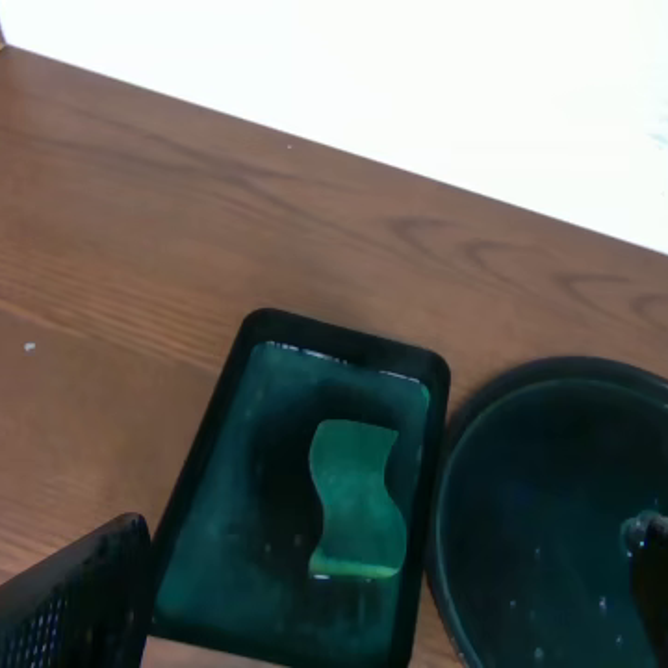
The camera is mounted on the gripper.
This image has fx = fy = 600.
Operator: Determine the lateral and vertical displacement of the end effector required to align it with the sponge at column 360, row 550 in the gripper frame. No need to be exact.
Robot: left by 3 cm; down by 26 cm
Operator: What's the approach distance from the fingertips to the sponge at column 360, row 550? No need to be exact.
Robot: 25 cm
